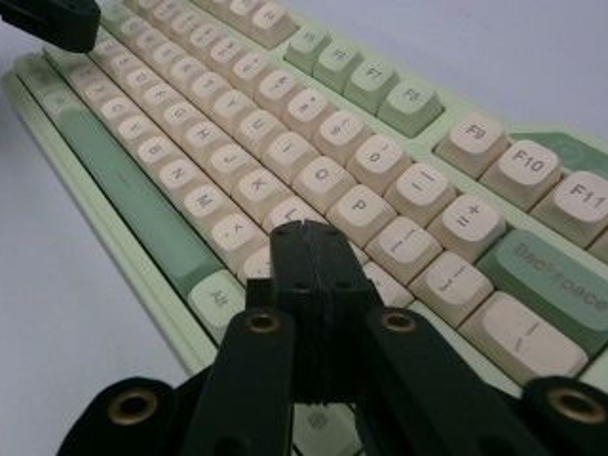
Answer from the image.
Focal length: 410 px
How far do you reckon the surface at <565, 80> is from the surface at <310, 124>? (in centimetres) 13.3
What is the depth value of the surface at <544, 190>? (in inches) 5.4
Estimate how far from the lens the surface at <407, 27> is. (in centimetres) 24.3
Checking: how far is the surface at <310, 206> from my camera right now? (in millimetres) 152
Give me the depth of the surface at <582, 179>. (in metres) 0.131
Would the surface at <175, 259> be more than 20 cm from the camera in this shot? No
